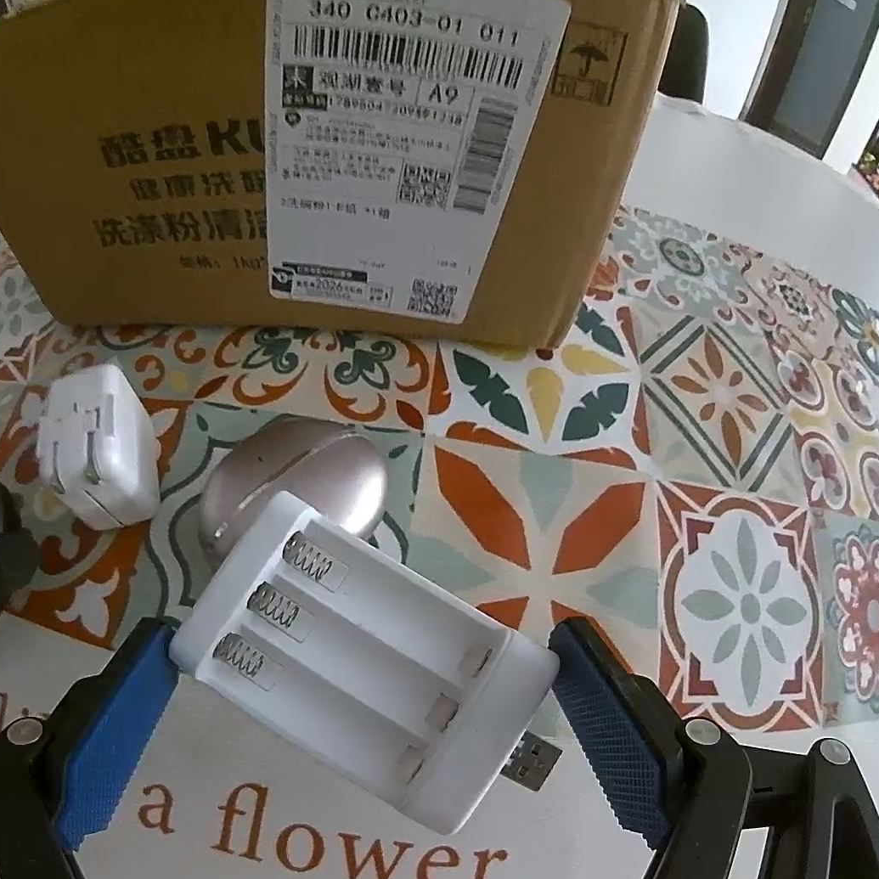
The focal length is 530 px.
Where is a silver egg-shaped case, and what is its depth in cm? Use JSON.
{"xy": [305, 466], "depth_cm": 15.6}
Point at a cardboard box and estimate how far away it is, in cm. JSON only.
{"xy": [305, 143], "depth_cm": 12.9}
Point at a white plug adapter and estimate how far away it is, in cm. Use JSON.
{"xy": [97, 445], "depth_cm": 14.3}
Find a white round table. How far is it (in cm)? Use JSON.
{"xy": [738, 152], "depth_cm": 33.2}
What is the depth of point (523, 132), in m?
0.117
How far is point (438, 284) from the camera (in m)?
0.177
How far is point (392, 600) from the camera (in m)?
0.113
